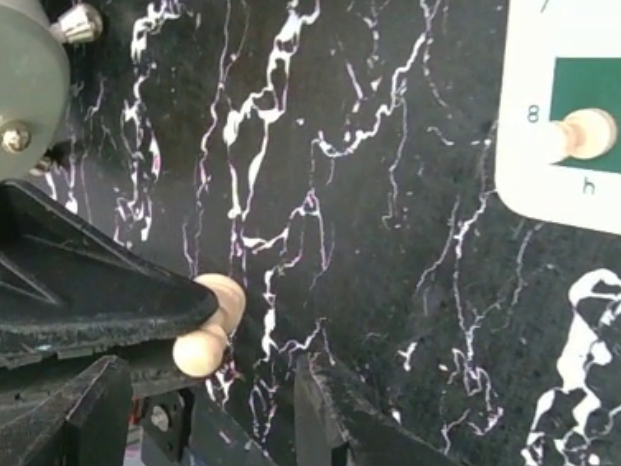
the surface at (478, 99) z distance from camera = 0.28 meters
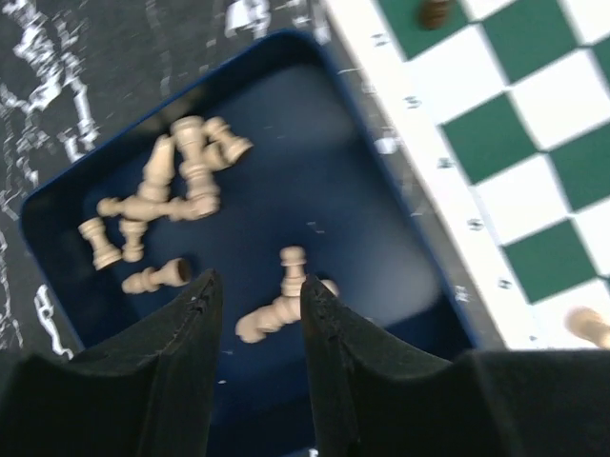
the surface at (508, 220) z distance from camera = 0.23 meters
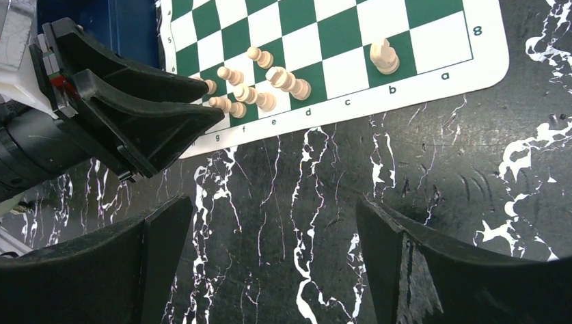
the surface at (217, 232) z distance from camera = 0.32 meters
